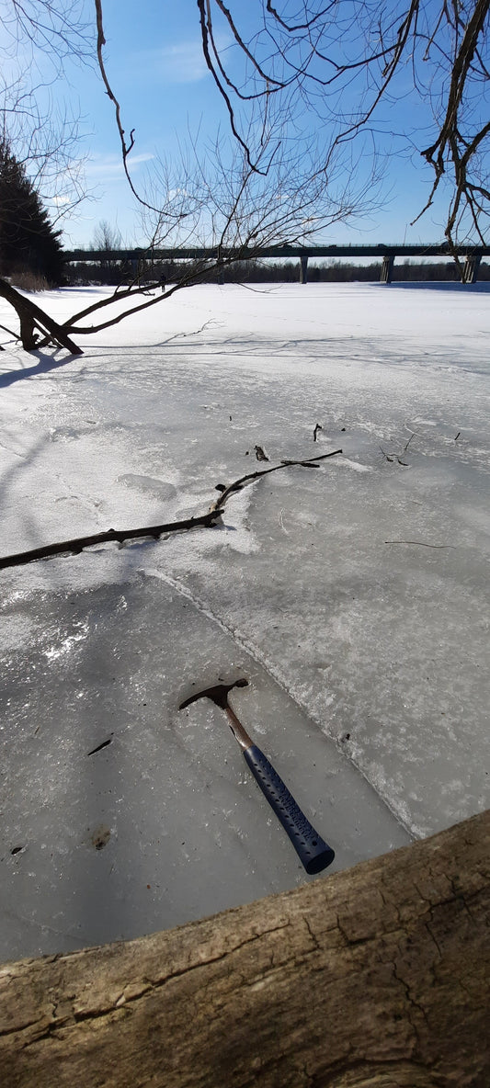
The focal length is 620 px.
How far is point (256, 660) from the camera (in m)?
0.988
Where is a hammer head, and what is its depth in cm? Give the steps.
Pixel: (216, 693)
Opposite edges: (178, 708), (247, 684)
Span in pixels = sqrt((247 - 178)**2 + (708 - 684)**2) = 73 px
Real span ~ 10.8 cm
Depth = focal length * real span / span in pixels = 620 * 10.8 / 73 = 91.7 cm
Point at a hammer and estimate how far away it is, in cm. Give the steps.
Pixel: (270, 785)
Opposite edges: (211, 689), (323, 867)
Span in pixels = sqrt((323 - 211)**2 + (867 - 689)**2) = 210 px
Real span ~ 25.5 cm
Depth = focal length * real span / span in pixels = 620 * 25.5 / 210 = 75.3 cm
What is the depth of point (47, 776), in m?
0.808
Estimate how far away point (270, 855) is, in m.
0.729
